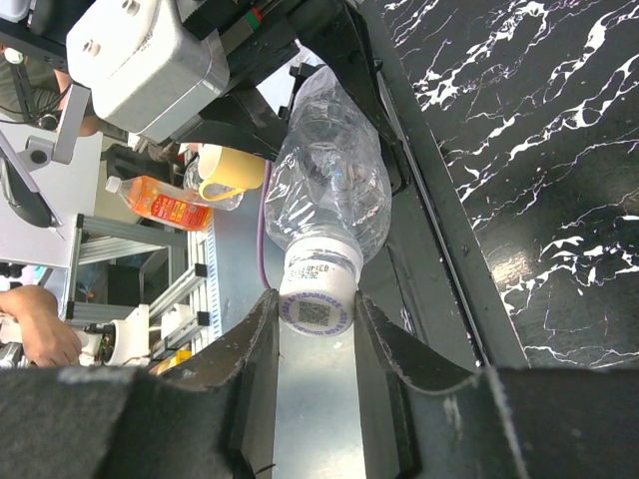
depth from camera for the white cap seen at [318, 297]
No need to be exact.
About 14 cm.
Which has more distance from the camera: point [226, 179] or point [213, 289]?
It's point [213, 289].
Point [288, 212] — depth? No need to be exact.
I'd say 17 cm.
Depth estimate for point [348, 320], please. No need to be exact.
Maybe 14 cm.
